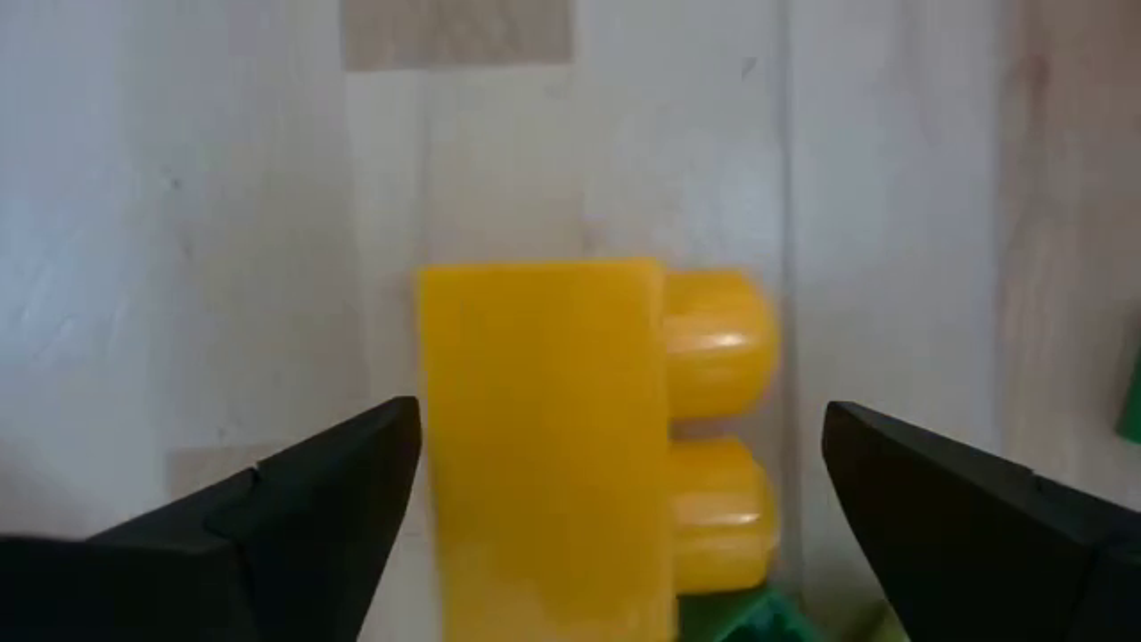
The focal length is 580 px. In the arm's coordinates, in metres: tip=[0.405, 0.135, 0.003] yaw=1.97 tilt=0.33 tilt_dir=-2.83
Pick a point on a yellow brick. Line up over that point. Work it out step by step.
Yellow brick: at (571, 444)
Spot straight below the gripper: (626, 421)
Offset right in the image ≈ -0.011 m
Offset up in the image ≈ -0.001 m
Image right, in the arm's axes = (cos(yaw), sin(yaw)) = (cos(1.97), sin(1.97)) = (-0.389, 0.921)
Image up, in the arm's axes = (-sin(yaw), cos(yaw)) = (-0.921, -0.389)
Move = offset right × image right + offset up × image up = -0.011 × (-0.389, 0.921) + (-0.001) × (-0.921, -0.389) = (0.005, -0.010) m
Target = tip + move = (0.405, 0.135) + (0.005, -0.010) = (0.410, 0.125) m
Distance to move = √(0.005² + (-0.010)²) = 0.011 m
Lined up before moving (within 0.02 m)? 0.011 < 0.02, so yes
